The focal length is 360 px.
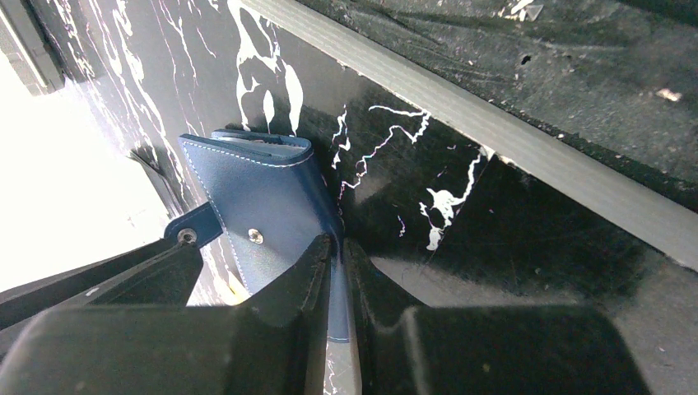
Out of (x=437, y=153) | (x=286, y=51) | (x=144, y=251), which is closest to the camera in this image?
(x=437, y=153)

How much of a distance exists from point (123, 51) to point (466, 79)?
0.23 metres

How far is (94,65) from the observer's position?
299mm

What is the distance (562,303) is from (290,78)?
0.344ft

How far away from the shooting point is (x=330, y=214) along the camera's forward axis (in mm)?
139

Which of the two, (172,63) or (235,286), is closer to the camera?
(172,63)

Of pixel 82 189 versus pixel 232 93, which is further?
pixel 82 189

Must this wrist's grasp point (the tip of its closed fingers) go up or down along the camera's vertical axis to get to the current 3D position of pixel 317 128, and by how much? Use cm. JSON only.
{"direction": "up", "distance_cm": 4.3}

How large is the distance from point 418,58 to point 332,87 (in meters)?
0.03

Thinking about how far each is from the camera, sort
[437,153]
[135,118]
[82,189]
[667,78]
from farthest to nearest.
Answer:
[82,189]
[135,118]
[437,153]
[667,78]

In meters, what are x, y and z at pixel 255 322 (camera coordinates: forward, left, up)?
(0.040, 0.010, -0.014)

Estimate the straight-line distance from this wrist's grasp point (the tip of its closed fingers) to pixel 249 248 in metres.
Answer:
0.06

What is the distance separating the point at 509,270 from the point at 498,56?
56 mm

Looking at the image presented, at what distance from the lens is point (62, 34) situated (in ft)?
1.07

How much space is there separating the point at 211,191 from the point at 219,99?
0.142 ft

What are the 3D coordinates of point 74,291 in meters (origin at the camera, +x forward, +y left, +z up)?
(0.149, 0.113, -0.038)

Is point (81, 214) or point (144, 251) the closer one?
point (144, 251)

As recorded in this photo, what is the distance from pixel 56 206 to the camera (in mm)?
708

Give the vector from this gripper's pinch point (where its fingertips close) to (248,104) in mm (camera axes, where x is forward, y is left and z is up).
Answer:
(1, 38, 58)

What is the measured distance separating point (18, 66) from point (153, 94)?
0.974ft

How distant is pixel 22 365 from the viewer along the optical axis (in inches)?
1.18

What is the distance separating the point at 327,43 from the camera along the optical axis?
104mm

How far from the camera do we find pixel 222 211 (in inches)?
6.88

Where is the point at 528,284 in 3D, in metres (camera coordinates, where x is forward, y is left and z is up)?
(0.095, -0.050, -0.022)

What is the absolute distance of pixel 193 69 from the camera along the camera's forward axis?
17.0cm

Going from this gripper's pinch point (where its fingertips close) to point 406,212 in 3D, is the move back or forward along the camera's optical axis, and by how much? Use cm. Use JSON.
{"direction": "back", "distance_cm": 3.5}

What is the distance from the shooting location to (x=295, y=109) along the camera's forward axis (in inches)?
5.05
